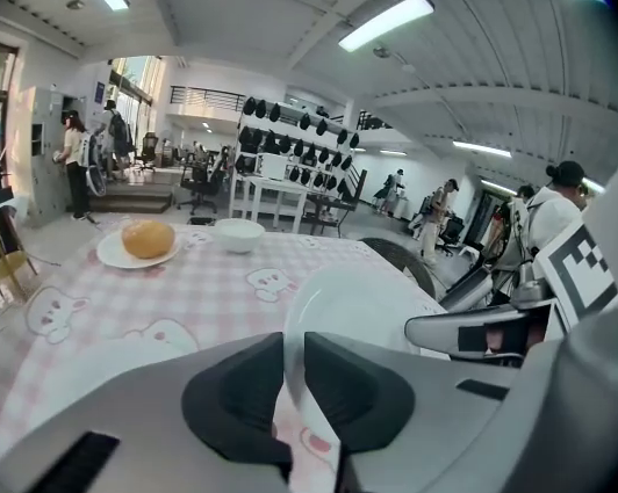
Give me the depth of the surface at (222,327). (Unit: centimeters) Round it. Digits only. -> 18
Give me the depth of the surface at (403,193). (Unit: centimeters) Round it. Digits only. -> 569
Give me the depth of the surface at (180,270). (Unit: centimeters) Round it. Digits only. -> 24
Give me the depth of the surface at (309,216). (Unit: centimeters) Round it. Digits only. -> 250
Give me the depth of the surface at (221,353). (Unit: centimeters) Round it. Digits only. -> 7
